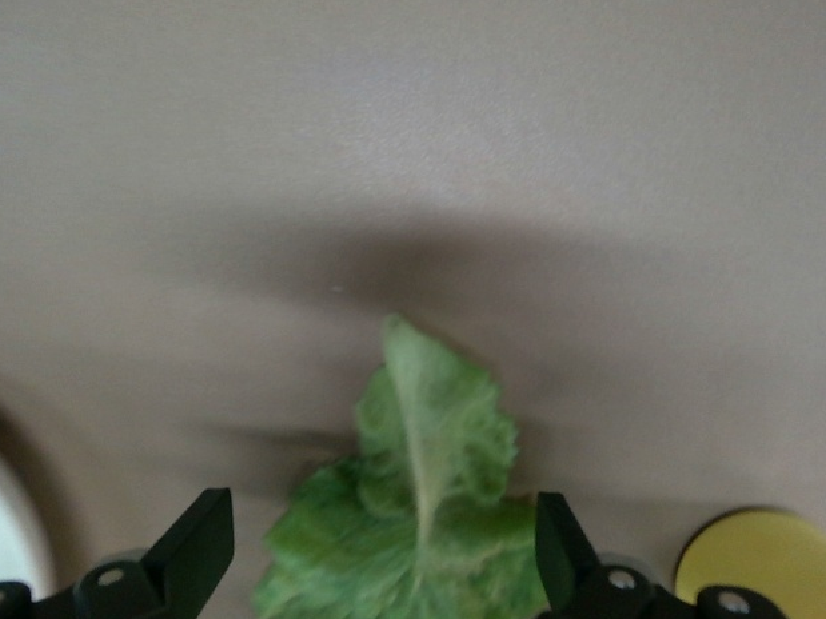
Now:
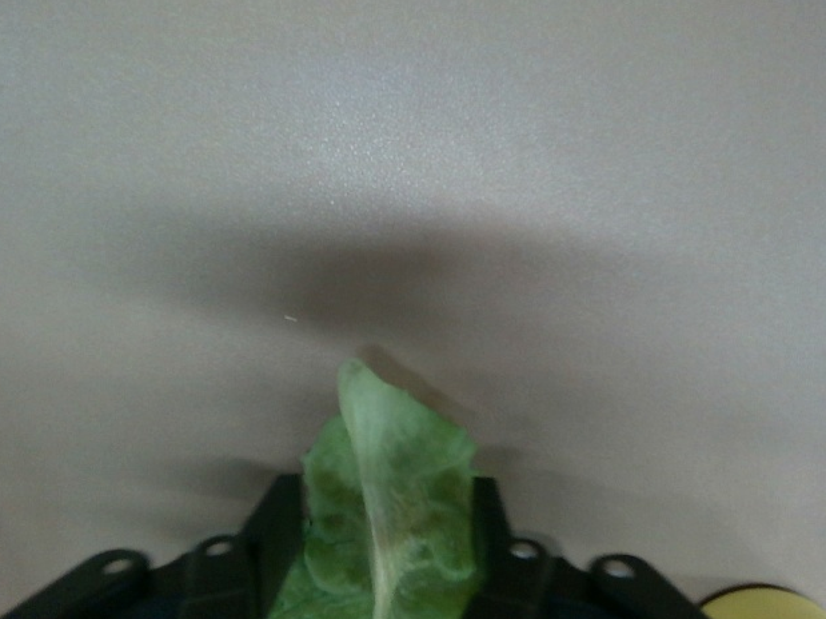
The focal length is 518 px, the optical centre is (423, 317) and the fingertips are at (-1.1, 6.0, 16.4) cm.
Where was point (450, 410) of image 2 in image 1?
[477, 363]
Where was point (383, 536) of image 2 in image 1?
[423, 466]
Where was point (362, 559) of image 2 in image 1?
[406, 487]
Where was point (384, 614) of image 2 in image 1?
[427, 532]
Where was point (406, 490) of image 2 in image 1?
[441, 425]
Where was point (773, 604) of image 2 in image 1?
[768, 526]
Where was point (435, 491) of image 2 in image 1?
[466, 425]
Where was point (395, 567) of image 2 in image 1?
[435, 492]
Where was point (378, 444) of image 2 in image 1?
[416, 386]
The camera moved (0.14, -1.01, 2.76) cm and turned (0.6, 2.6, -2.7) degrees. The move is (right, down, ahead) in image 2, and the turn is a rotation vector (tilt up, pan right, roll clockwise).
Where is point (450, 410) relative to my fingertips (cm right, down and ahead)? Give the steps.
Match in image 1: (477, 363)
Lens distortion: small
With the camera's turn undone = (477, 363) rotated by (-0.6, -2.6, 2.7) degrees = (451, 370)
Parallax in y = 370 − 410 = -40 px
Pixels from centre = 370 − 317 = 53 px
Depth = (focal length × move down − pixels from centre × move ahead) / parallax = (518 × (-1.01) − 53 × 2.76) / (-40) = (-523.18 − 146.28) / (-40) = -669.46 / (-40) = 16.7 cm
Right of the camera = (x − centre x) × depth / focal length = (450 − 423) × 16.7 / 518 = 0.9 cm
Down from the camera = (y − centre y) × depth / focal length = (410 − 317) × 16.7 / 518 = 3.0 cm
Offset = (right, down, depth) − fingertips = (0.9, 3.0, 16.7) − (-1.1, 6.0, 16.4) = (2.0, -3.0, 0.3) cm
Would closing now pinch that exact spot? no
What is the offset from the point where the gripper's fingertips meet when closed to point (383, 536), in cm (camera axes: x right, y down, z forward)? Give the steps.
Match in image 1: (423, 466)
Lens distortion: small
With the camera's turn undone = (423, 466) rotated by (-0.6, -2.6, 2.7) degrees = (392, 471)
Parallax in y = 471 − 536 = -65 px
Pixels from centre = 471 − 317 = 154 px
Depth = (focal length × move down − pixels from centre × move ahead) / parallax = (518 × (-1.01) − 154 × 2.76) / (-65) = (-523.18 − 425.04) / (-65) = -948.22 / (-65) = 14.6 cm
Right of the camera = (x − centre x) × depth / focal length = (383 − 423) × 14.6 / 518 = -1.1 cm
Down from the camera = (y − centre y) × depth / focal length = (536 − 317) × 14.6 / 518 = 6.2 cm
Offset = (right, down, depth) − fingertips = (-1.1, 6.2, 14.6) − (-1.1, 6.0, 16.4) = (0.0, 0.2, -1.8) cm
Would closing now pinch that exact spot? yes
